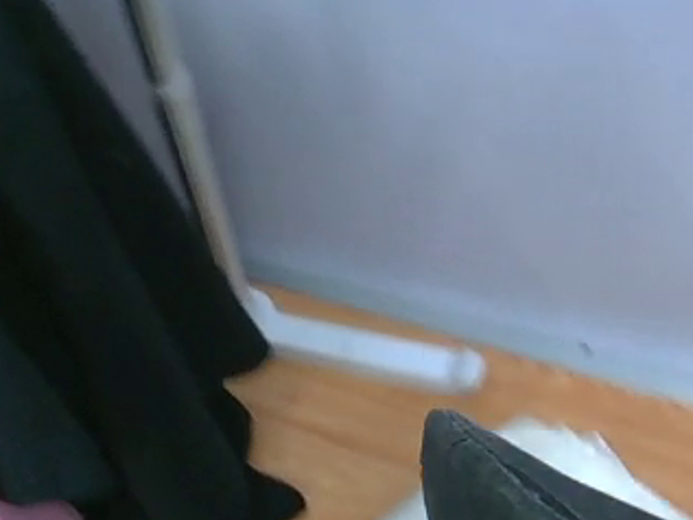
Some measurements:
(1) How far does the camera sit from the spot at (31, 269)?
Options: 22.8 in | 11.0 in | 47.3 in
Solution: 11.0 in
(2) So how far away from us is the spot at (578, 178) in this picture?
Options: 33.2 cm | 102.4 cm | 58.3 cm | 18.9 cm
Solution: 58.3 cm
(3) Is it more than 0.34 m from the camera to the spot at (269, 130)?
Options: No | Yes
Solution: Yes
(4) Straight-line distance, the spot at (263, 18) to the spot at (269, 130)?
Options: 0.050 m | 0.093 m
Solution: 0.093 m
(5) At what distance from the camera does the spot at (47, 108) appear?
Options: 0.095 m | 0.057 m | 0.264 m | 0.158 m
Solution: 0.264 m
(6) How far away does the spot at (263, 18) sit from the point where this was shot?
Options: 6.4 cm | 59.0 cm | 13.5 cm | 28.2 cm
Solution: 59.0 cm
